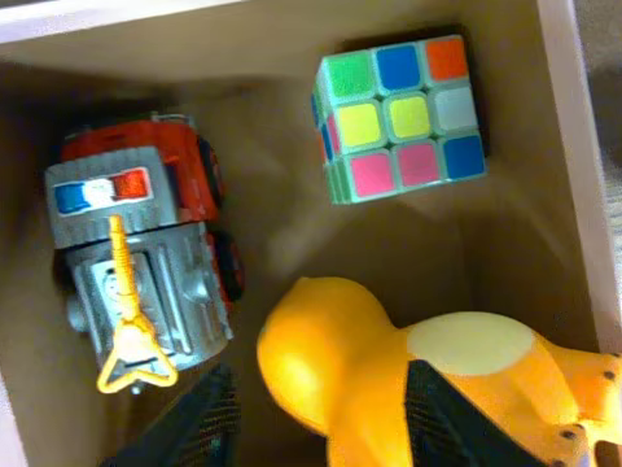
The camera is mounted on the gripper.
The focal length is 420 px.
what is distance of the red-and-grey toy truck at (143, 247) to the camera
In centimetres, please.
It's 14.3 cm away.
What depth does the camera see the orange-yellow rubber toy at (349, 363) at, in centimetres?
That's 15.6 cm.
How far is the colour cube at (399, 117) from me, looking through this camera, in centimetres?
Its depth is about 16.2 cm.
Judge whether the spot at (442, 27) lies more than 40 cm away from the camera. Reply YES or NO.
NO.
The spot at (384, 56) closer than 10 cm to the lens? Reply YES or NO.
NO.
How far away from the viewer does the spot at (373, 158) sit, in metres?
Somewhere near 0.161 m.
